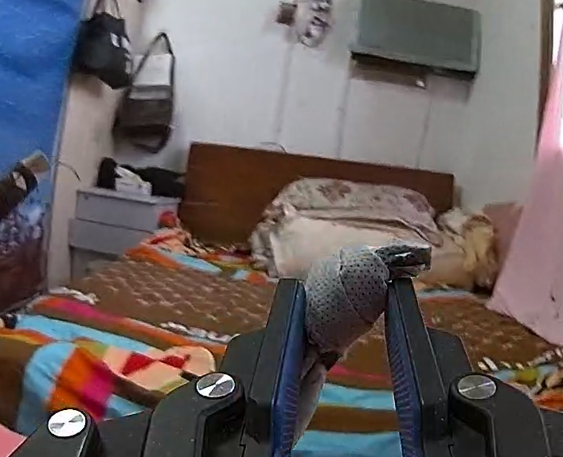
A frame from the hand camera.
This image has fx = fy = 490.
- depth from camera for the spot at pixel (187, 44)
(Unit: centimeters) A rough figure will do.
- Looks like 259 cm.
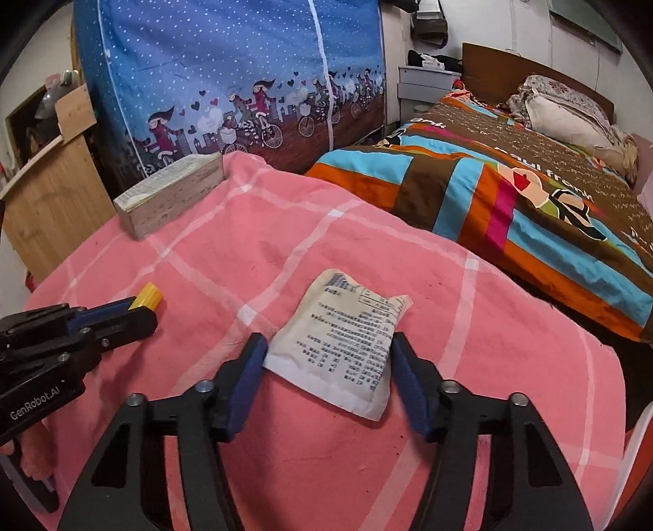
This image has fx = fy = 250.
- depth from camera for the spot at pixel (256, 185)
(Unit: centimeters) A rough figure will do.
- Looks like 22 cm.
